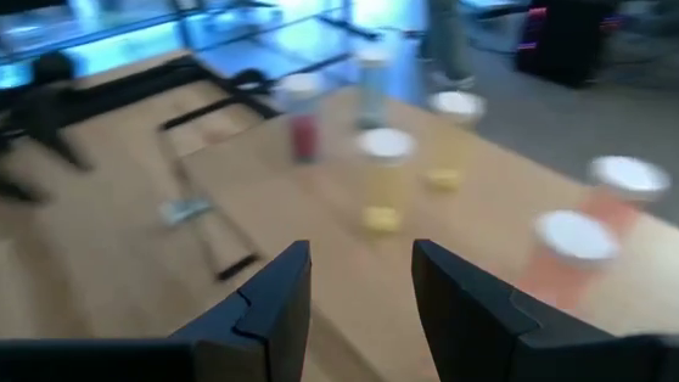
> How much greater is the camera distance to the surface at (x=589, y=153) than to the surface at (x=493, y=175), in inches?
64.1 inches
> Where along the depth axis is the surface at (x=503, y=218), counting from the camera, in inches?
10.0 inches
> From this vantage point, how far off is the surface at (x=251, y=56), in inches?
114.5 inches
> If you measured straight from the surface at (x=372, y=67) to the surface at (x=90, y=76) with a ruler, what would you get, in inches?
26.9 inches
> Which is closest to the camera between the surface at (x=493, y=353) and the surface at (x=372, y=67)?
The surface at (x=493, y=353)
